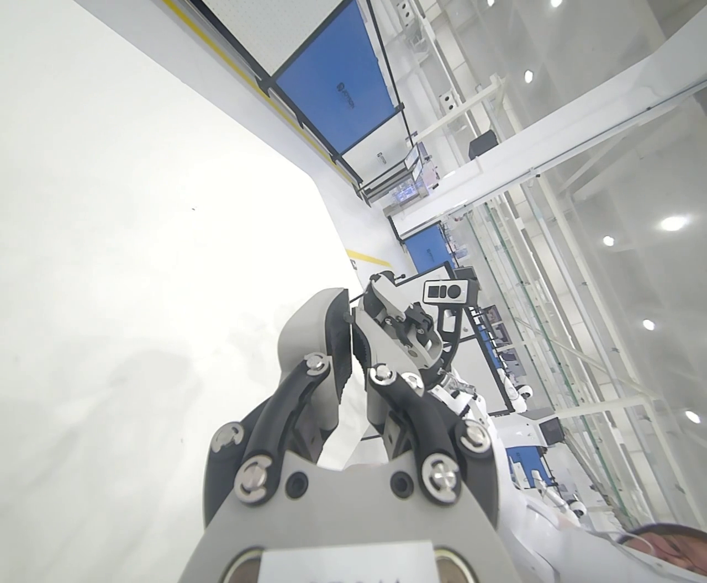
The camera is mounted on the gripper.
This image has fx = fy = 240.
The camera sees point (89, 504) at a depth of 5 inches.
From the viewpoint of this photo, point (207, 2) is 44 inches away.
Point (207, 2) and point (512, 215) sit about 159 inches from each other.
